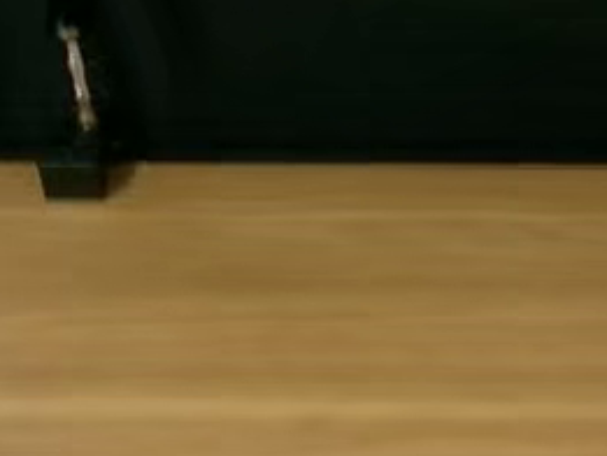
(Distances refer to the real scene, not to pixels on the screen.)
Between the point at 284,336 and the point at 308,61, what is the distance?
11.47 inches

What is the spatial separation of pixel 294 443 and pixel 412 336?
0.332 feet

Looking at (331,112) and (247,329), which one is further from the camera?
(331,112)

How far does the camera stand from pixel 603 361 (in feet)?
1.703

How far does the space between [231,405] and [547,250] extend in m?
0.234

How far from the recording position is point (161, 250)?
619mm

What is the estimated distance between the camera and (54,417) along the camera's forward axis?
513mm

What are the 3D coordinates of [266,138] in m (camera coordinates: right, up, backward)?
(-0.032, 0.081, -0.808)

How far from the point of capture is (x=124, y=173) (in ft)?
2.272

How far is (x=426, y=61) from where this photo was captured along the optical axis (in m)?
0.742

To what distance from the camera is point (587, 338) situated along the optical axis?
1.754 feet

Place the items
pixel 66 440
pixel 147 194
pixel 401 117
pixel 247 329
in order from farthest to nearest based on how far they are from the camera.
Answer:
1. pixel 401 117
2. pixel 147 194
3. pixel 247 329
4. pixel 66 440

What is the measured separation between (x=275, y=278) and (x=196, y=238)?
71 millimetres

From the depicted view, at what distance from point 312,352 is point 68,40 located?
0.939ft

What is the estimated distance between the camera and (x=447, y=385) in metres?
0.514

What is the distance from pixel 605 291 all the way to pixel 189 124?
1.326 ft

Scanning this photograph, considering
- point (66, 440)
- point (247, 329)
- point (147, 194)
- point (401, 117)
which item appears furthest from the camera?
point (401, 117)

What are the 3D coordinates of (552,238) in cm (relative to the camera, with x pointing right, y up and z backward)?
(16.8, -0.7, -60.6)

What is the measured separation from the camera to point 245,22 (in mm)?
744

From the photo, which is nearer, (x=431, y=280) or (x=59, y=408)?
(x=59, y=408)

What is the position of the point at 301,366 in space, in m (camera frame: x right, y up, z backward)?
(-0.001, -0.078, -0.531)

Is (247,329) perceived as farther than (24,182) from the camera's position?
No

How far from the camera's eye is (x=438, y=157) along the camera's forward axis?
2.607 ft
